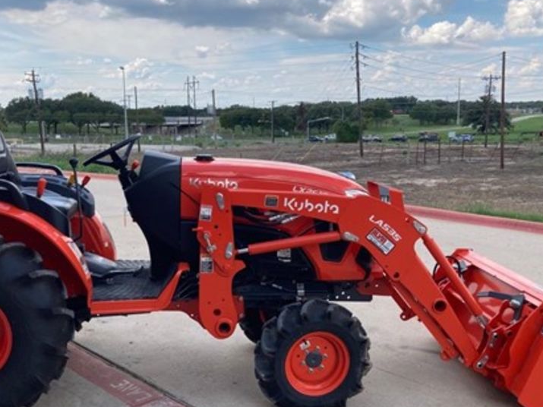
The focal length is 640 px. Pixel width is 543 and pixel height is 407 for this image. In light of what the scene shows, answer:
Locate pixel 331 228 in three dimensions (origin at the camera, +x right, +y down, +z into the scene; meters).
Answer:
(0.34, 0.14, 3.68)

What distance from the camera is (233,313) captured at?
359 cm

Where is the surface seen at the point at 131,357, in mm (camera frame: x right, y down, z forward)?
(-947, 1037, 4247)

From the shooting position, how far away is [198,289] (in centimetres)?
367

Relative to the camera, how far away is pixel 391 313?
17.5ft

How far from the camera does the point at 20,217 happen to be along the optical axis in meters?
3.29

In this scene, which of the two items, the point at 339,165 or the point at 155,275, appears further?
the point at 339,165

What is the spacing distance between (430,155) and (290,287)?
3479cm

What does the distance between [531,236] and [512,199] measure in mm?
6690

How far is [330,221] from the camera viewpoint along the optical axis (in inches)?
141

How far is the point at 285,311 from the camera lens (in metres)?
3.48

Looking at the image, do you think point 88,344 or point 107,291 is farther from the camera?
point 88,344

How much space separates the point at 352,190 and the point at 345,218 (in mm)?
209

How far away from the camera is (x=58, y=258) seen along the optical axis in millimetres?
3639

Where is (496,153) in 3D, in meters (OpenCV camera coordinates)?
(12.67, -2.78, 37.38)

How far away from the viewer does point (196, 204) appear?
12.0 ft

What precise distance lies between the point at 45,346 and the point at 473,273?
9.48 ft

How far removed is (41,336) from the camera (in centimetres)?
315

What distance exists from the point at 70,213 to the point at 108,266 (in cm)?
43

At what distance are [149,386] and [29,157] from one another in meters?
26.9

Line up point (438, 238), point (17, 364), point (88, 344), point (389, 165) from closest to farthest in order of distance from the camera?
point (17, 364) → point (88, 344) → point (438, 238) → point (389, 165)

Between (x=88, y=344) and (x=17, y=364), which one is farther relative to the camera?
(x=88, y=344)

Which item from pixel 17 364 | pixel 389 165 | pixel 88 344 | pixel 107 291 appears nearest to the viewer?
pixel 17 364
